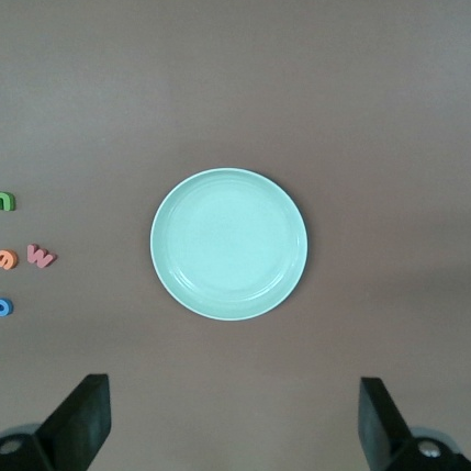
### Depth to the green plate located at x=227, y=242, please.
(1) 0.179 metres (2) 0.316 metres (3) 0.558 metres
(3) 0.558 metres

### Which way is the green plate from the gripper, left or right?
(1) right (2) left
(2) left

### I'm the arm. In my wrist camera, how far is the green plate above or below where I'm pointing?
0.001 metres up

